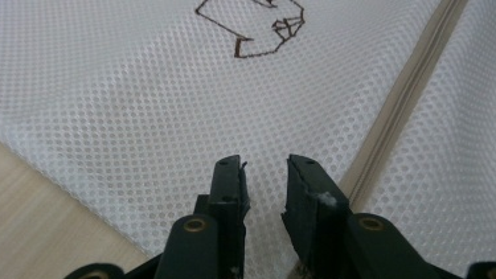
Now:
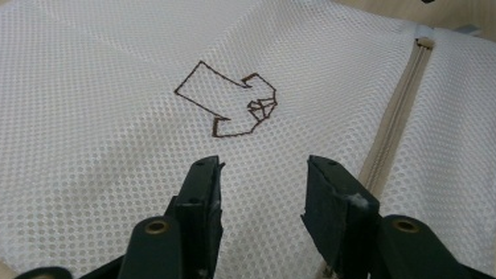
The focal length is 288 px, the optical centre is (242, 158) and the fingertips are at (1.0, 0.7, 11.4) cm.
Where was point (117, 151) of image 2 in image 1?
[138, 69]
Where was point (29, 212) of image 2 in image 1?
[55, 123]
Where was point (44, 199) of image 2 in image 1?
[68, 112]
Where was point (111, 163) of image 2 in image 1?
[132, 81]
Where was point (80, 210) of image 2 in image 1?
[103, 125]
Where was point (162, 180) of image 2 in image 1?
[183, 100]
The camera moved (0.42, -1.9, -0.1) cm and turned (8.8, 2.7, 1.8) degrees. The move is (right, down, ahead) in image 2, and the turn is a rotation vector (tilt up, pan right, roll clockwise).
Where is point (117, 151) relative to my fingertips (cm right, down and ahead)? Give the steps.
Same point in image 1: (138, 69)
Lens distortion: small
With the camera's turn undone = (138, 69) rotated by (-8.8, -2.7, -1.8) degrees = (124, 118)
Disparity in y = 118 − 151 = -33 px
Pixels from centre = 118 − 158 = -40 px
Depth = (focal length × move down − pixels from centre × move ahead) / disparity = (288 × (-1.9) − (-40) × (-0.1)) / (-33) = (-547.2 − 4) / (-33) = -551.2 / (-33) = 16.7 cm
Right of the camera = (x − centre x) × depth / focal length = (117 − 242) × 16.7 / 288 = -7.2 cm
Down from the camera = (y − centre y) × depth / focal length = (151 − 158) × 16.7 / 288 = -0.4 cm
Offset = (right, down, depth) − fingertips = (-7.2, -0.4, 16.7) − (1.0, 0.7, 11.4) = (-8.2, -1.1, 5.3) cm
Between the fingers? no
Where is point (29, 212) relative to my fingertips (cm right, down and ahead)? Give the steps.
Same point in image 1: (55, 123)
Lens distortion: small
With the camera's turn undone = (55, 123) rotated by (-8.8, -2.7, -1.8) degrees = (36, 173)
Disparity in y = 173 − 212 = -39 px
Pixels from centre = 173 − 158 = 15 px
Depth = (focal length × move down − pixels from centre × move ahead) / disparity = (288 × (-1.9) − 15 × (-0.1)) / (-39) = (-547.2 − (-1.5)) / (-39) = -545.7 / (-39) = 14.0 cm
Right of the camera = (x − centre x) × depth / focal length = (29 − 242) × 14.0 / 288 = -10.4 cm
Down from the camera = (y − centre y) × depth / focal length = (212 − 158) × 14.0 / 288 = 2.6 cm
Offset = (right, down, depth) − fingertips = (-10.4, 2.6, 14.0) − (1.0, 0.7, 11.4) = (-11.4, 1.9, 2.6) cm
Between the fingers? no
